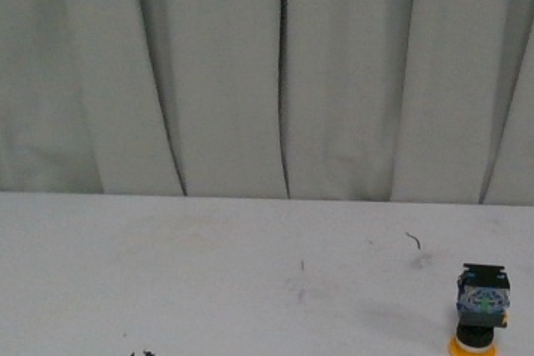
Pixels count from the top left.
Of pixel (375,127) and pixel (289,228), pixel (289,228) is lower.
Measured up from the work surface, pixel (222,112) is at 11.5 cm.
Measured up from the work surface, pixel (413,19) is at 21.8 cm.
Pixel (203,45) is 18.8 cm above the work surface.
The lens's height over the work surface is 33.1 cm.
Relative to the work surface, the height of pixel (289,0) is 23.2 cm.
